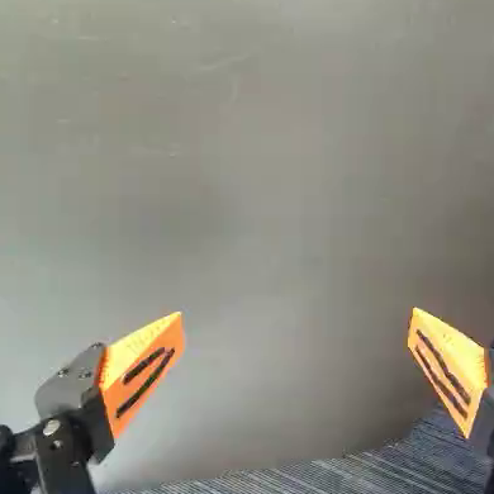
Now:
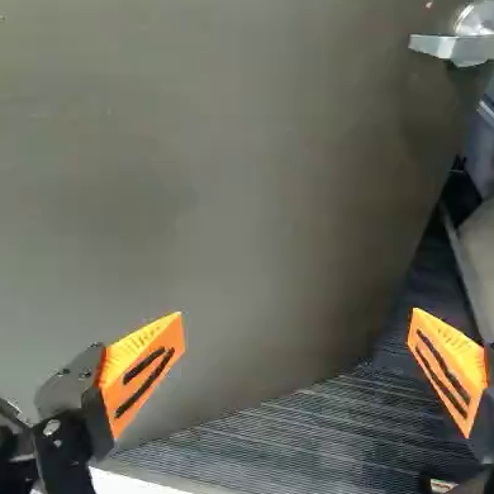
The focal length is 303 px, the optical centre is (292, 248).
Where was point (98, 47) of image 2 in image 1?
[174, 75]
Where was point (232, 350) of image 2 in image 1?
[253, 415]
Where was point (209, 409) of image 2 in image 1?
[213, 467]
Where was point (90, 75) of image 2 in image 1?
[158, 108]
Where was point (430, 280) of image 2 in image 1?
hidden
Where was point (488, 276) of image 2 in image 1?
out of view
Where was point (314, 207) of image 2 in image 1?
[389, 283]
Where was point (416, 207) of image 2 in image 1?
out of view
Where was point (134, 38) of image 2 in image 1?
[223, 69]
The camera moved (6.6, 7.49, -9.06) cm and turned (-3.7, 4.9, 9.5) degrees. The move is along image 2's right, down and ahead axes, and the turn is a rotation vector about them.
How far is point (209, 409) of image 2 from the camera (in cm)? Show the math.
Match in image 1: (213, 467)
Lens distortion: small
Without the rotation = (213, 467) rotated by (3.7, -4.9, -9.5) degrees = (224, 454)
Disparity in y = 454 − 409 = 45 px
Pixels from centre = 454 − 248 = 206 px
Depth = (focal length × move down − pixels from centre × move ahead) ÷ disparity = (303 × 7.49 − 206 × (-9.06)) ÷ 45 = (2269.47 − (-1866.36)) ÷ 45 = 4135.83 ÷ 45 = 91.9 cm
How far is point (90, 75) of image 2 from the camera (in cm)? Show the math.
Match in image 1: (158, 108)
Lens distortion: small
Without the rotation = (158, 108) rotated by (3.7, -4.9, -9.5) degrees = (96, 105)
Disparity in y = 105 − 75 = 30 px
Pixels from centre = 105 − 248 = -143 px
Depth = (focal length × move down − pixels from centre × move ahead) ÷ disparity = (303 × 7.49 − (-143) × (-9.06)) ÷ 30 = (2269.47 − 1295.58) ÷ 30 = 973.89 ÷ 30 = 32.5 cm
